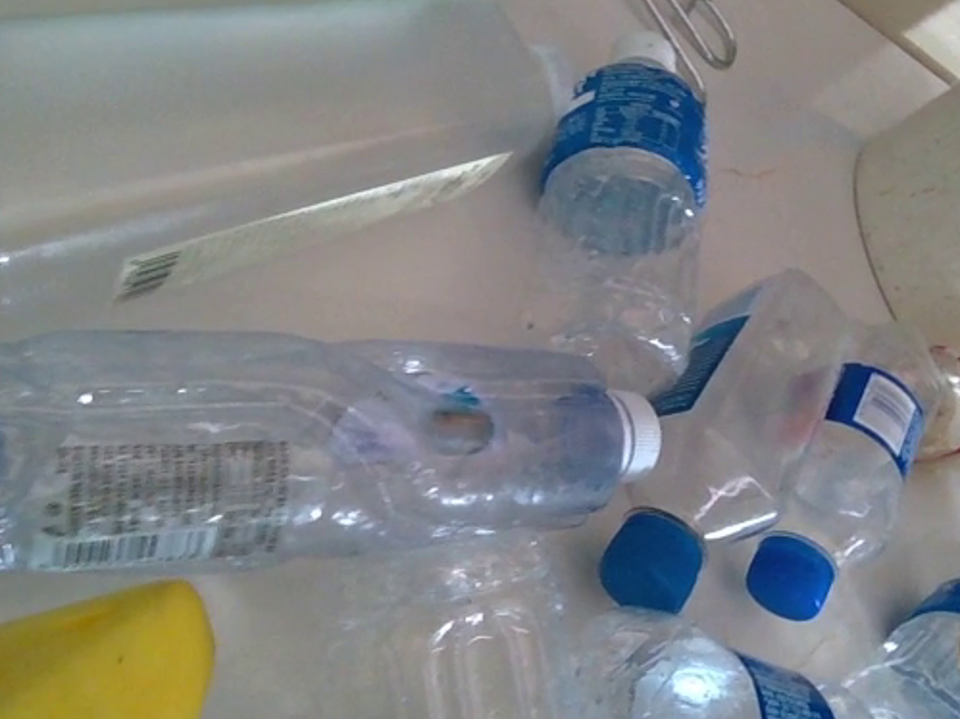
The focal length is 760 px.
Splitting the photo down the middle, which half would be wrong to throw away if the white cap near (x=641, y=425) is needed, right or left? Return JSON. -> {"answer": "right"}
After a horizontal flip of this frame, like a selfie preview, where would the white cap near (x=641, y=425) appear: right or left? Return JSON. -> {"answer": "left"}
